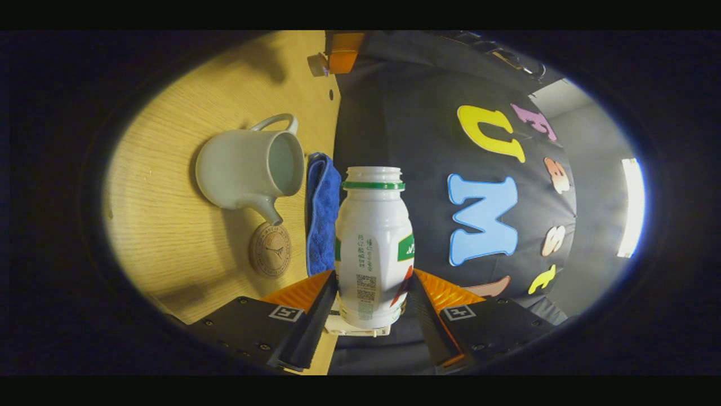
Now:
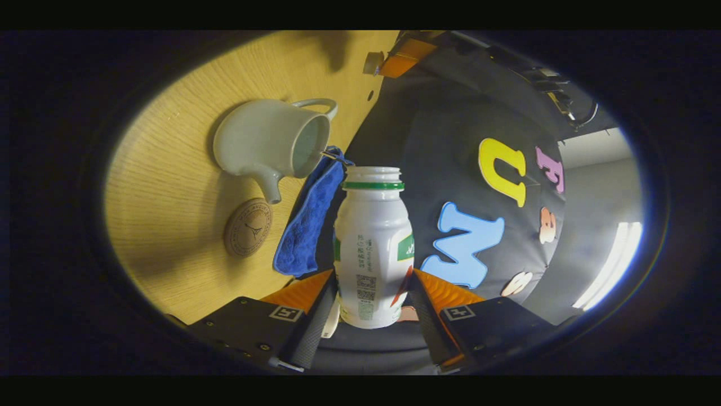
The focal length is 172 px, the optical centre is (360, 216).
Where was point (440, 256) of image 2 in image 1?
[465, 229]
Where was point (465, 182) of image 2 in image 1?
[459, 151]
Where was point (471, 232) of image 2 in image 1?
[486, 198]
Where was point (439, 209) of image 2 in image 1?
[445, 183]
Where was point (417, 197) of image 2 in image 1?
[418, 175]
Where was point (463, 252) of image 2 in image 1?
[486, 220]
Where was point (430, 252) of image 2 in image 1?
[454, 227]
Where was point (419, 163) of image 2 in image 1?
[407, 144]
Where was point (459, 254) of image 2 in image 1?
[483, 222]
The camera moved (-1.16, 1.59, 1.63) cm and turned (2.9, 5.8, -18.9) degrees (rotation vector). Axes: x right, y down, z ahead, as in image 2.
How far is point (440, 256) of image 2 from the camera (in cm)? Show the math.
In image 1: (465, 229)
Lens distortion: too large to triangulate
Depth by eye ≈ 54.0 cm
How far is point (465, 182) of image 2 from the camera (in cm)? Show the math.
In image 1: (459, 151)
Lens distortion: too large to triangulate
Depth by eye ≈ 49.6 cm
